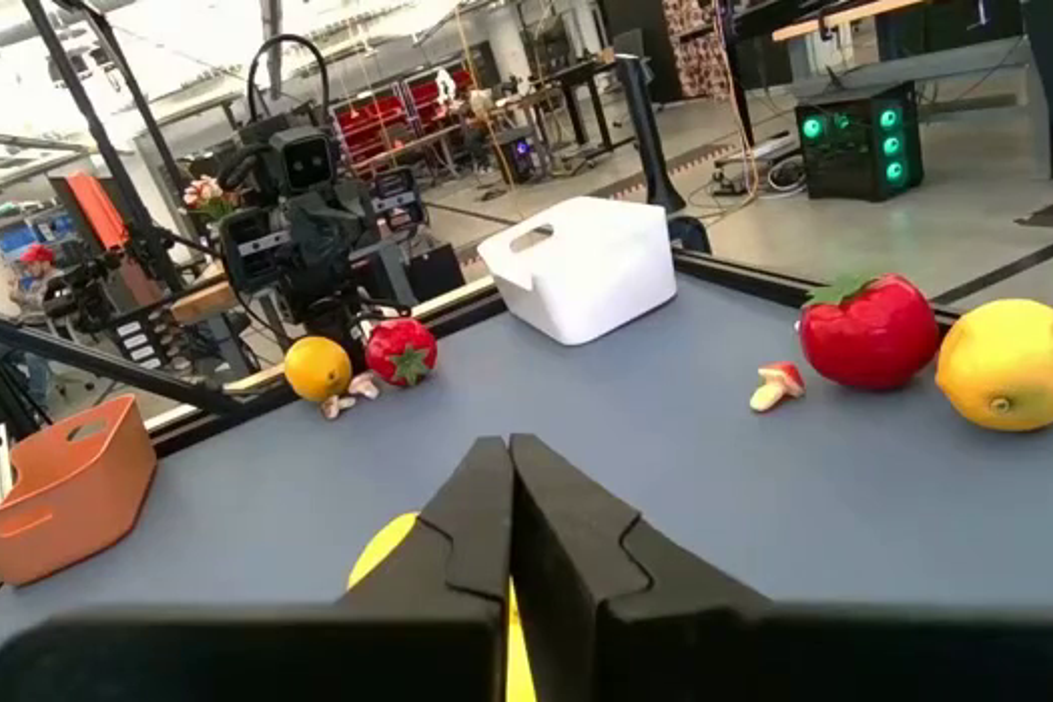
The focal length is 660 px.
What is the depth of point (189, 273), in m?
2.365
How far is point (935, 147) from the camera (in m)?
3.456
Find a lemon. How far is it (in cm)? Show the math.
Position in the image: (1009, 347)
Opposite edges: (1007, 299), (1007, 430)
Span in the image = 430 - 299 = 131 px
Actual span ~ 6.4 cm
Depth = focal length * actual span / span in the image = 660 * 6.4 / 131 = 32.2 cm
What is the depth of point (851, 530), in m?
0.298
